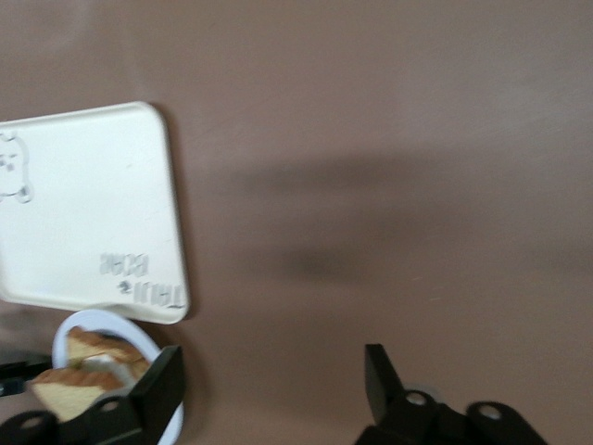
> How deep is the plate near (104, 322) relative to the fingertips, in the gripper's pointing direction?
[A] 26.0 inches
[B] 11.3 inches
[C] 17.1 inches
[B] 11.3 inches
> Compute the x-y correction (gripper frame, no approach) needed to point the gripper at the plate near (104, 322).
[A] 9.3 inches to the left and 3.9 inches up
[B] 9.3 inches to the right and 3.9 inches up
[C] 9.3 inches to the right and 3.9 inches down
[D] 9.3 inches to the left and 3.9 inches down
[D] 9.3 inches to the left and 3.9 inches down
